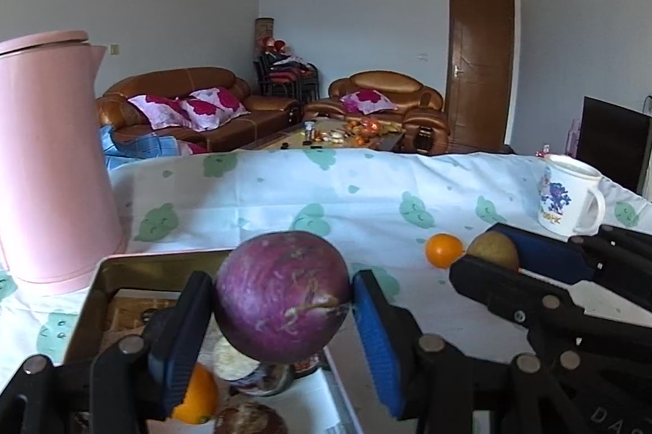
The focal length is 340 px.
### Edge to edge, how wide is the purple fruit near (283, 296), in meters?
Approx. 0.044 m.

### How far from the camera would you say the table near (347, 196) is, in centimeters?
Approx. 42.6 cm.

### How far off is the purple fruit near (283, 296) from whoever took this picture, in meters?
Approx. 0.098 m.

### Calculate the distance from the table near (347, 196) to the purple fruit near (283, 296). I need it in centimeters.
Approx. 33.9 cm.

